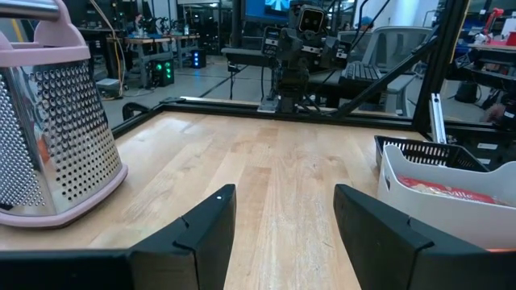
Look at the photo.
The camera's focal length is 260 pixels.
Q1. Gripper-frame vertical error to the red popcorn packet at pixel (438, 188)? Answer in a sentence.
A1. The gripper's vertical error to the red popcorn packet at pixel (438, 188), expressed in its own frame, is 4.8 in down.

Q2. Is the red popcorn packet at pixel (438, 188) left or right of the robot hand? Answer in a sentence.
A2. Relative to my fingers, the red popcorn packet at pixel (438, 188) is on my right.

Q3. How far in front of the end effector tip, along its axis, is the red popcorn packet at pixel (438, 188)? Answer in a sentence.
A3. Counting only the direction the gripper points, the red popcorn packet at pixel (438, 188) is ahead of the jaw tips by 8.9 in.

